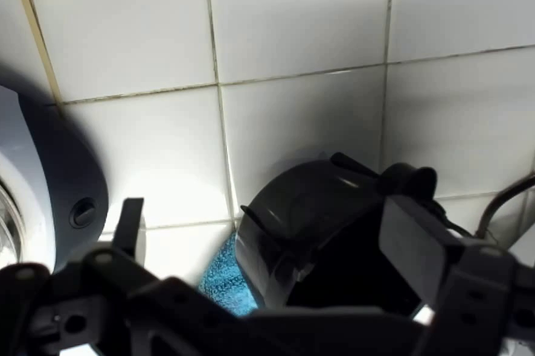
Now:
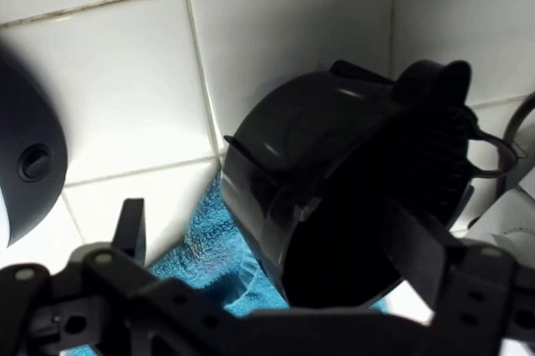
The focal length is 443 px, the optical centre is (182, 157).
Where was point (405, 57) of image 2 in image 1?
[392, 154]
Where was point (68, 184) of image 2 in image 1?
[105, 232]
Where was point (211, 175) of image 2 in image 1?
[225, 235]
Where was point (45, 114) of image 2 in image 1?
[96, 174]
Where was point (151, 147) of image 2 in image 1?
[177, 207]
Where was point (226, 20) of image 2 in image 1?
[248, 113]
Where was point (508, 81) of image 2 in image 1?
[481, 180]
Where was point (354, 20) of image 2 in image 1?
[352, 121]
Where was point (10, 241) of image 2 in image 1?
hidden
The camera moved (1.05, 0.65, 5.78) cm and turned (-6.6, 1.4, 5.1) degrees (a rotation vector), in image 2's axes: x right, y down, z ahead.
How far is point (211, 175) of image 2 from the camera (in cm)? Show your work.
Match in image 1: (225, 235)
Lens distortion: small
With the camera's turn undone = (225, 235) rotated by (6.6, -1.4, -5.1) degrees = (218, 180)
Disparity in x = 218 − 211 = 7 px, too small to triangulate
Depth by eye ≈ 31.3 cm
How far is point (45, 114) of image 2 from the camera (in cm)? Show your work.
Match in image 1: (96, 174)
Lens distortion: small
With the camera's turn undone = (96, 174) rotated by (6.6, -1.4, -5.1) degrees = (84, 131)
Disparity in x = 84 − 45 = 39 px
Pixels from centre = 84 − 182 = -98 px
Depth = (focal length × move right − pixels from centre × move ahead) / disparity = (443 × 1.05 − (-98) × 5.78) / 39 = (465.15 − (-566.44)) / 39 = 1031.59 / 39 = 26.5 cm
